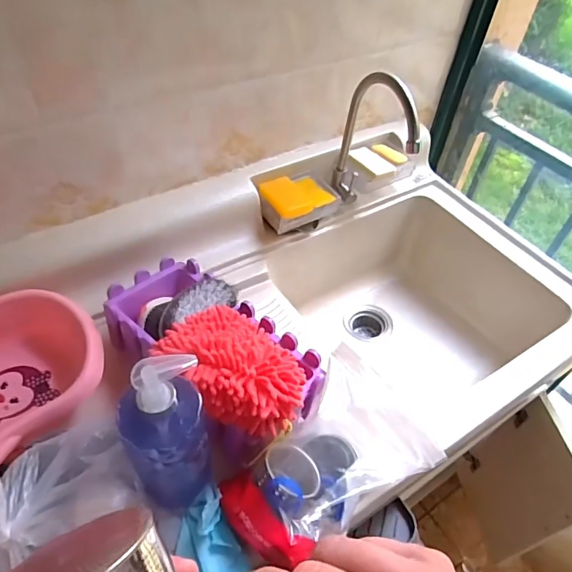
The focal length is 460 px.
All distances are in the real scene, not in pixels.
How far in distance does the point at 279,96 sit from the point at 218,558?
0.75 m

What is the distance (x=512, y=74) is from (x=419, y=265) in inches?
19.09

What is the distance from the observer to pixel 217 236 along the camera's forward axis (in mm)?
865

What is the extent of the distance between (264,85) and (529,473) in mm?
1049

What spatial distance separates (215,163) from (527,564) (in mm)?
1475

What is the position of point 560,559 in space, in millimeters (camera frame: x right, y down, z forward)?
(755, 751, 1266)

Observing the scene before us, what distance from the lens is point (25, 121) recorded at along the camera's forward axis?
633 mm

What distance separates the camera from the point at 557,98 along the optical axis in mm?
1027

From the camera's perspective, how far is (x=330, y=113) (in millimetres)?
953

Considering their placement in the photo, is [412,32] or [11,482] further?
[412,32]

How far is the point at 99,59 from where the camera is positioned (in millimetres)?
635

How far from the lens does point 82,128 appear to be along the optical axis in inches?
26.96

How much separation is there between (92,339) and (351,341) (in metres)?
0.61

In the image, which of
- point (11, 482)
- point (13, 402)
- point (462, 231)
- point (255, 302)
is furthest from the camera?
point (462, 231)

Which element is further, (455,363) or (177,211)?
(455,363)

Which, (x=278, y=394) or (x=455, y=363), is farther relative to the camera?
(x=455, y=363)

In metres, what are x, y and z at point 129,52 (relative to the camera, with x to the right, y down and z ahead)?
(-0.221, -0.330, 0.649)

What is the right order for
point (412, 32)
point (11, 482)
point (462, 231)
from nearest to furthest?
point (11, 482)
point (412, 32)
point (462, 231)

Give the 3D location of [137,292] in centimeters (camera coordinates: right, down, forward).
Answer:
(-22.6, 0.9, 70.2)

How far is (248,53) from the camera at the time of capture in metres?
0.77

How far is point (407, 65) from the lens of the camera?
0.98 meters

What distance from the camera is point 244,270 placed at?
86.2cm

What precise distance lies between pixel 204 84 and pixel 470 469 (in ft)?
4.14
